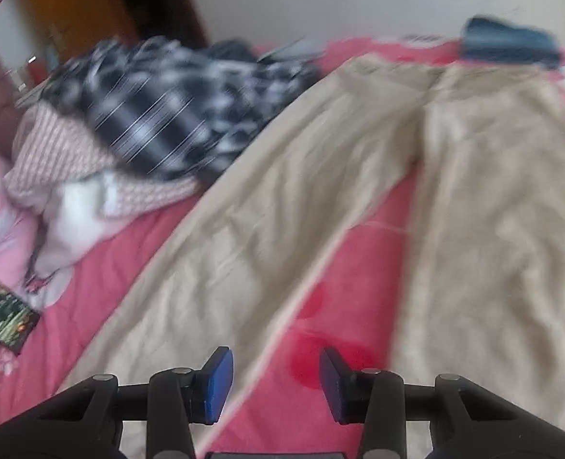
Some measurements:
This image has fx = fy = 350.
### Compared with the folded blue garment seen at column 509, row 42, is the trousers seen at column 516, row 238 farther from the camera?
nope

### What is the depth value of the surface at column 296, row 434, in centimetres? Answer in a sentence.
The camera is separated from the surface at column 296, row 434 by 23.8 cm.

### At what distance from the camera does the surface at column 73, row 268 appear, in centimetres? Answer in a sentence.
The z-distance from the camera to the surface at column 73, row 268 is 45.8 cm.

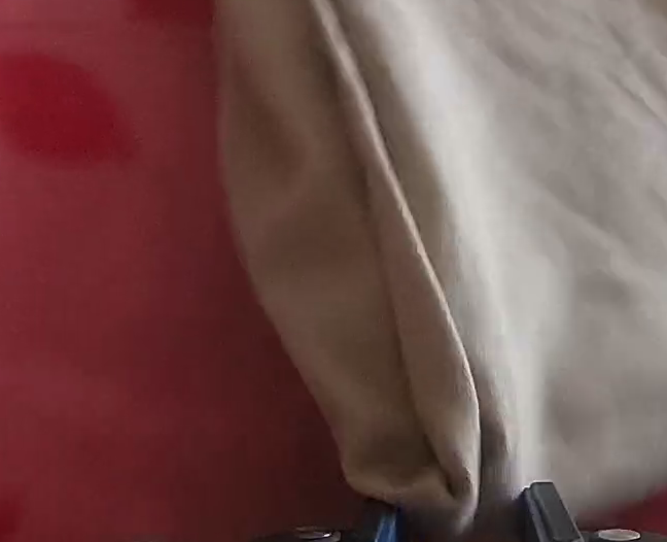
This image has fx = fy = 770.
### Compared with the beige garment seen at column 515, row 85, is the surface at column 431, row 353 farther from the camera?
nope

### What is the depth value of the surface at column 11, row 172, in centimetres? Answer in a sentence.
The camera is separated from the surface at column 11, row 172 by 18.7 cm.

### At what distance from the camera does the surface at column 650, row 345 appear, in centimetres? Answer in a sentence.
The z-distance from the camera to the surface at column 650, row 345 is 19.8 cm.

